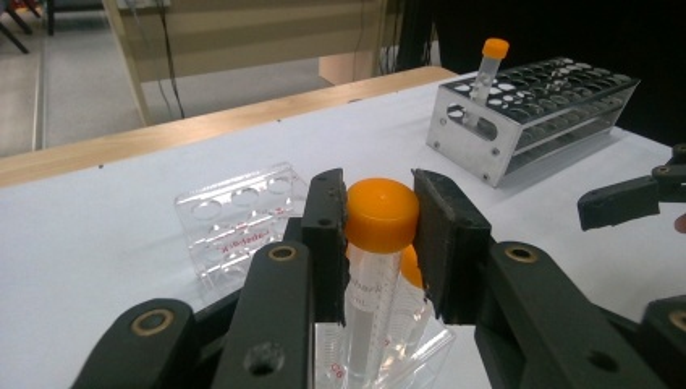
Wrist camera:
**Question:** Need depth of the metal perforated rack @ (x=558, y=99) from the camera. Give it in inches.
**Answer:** 14.2 inches

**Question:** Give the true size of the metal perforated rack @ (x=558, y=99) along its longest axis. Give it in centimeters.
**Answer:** 25.5 centimeters

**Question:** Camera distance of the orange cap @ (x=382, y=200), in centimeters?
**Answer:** 10.7 centimeters

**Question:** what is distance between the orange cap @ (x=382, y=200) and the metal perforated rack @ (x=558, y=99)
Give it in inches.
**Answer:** 13.6 inches

